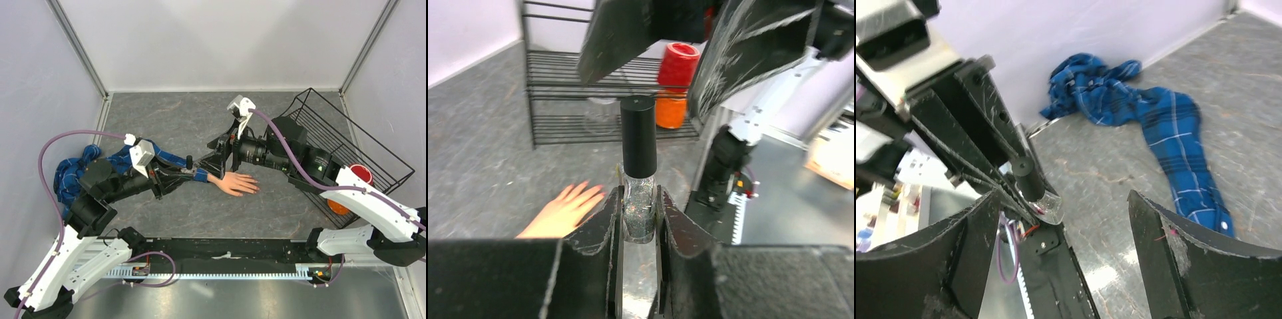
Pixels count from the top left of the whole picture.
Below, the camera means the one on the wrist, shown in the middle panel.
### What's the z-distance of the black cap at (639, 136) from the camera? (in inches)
4.2 in.

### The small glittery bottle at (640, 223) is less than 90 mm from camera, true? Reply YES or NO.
NO.

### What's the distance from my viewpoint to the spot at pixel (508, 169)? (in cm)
54.9 cm.

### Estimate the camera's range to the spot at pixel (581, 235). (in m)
0.086 m.

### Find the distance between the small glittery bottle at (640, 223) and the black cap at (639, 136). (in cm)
4.2 cm.

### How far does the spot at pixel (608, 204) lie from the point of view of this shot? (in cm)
12.2 cm.

